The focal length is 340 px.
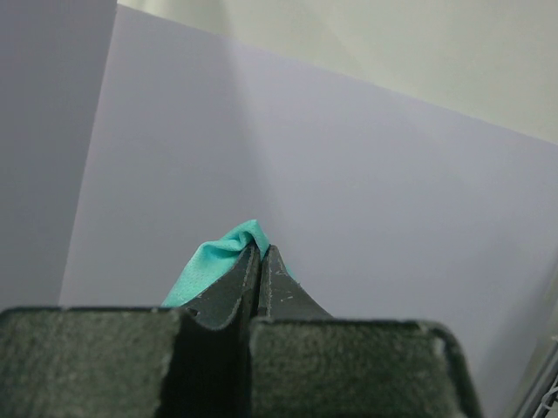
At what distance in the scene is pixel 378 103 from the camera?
1.920 feet

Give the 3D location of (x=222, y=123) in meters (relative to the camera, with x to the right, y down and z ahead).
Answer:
(-0.108, -0.172, 0.667)

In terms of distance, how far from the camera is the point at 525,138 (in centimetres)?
54.5

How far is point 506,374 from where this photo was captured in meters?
0.601

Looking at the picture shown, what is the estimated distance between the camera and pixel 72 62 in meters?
0.685

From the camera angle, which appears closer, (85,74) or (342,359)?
(342,359)

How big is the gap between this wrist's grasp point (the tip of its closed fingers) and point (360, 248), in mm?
504

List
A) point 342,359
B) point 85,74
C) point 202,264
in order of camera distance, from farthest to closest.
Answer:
point 85,74
point 202,264
point 342,359

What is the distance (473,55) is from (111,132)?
2.347 ft

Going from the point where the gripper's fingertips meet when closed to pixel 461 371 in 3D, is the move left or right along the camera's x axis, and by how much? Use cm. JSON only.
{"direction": "right", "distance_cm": 2.3}

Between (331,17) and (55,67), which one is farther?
(55,67)

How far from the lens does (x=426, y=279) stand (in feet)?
1.983

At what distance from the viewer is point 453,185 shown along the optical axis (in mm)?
574

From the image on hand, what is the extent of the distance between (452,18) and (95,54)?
2.310 ft

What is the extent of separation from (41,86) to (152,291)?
0.473 meters

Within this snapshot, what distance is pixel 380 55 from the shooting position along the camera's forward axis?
0.582 m

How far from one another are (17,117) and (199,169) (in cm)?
33.5

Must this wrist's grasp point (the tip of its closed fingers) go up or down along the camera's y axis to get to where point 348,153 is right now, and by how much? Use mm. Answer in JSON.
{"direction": "up", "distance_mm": 120}

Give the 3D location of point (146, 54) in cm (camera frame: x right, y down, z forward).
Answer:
(-26.8, -32.1, 69.2)

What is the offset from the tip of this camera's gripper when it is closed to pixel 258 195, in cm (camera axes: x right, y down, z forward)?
(-3.1, -4.8, 51.4)

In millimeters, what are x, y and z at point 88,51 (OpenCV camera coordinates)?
(-400, -337, 713)

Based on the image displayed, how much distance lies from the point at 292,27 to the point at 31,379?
67.5 cm

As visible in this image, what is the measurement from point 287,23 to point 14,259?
0.718 meters

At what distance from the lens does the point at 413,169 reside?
0.586 meters

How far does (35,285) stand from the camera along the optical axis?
773 millimetres

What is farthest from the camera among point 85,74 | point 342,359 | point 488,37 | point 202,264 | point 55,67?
point 85,74

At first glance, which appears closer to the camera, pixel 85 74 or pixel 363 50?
pixel 363 50
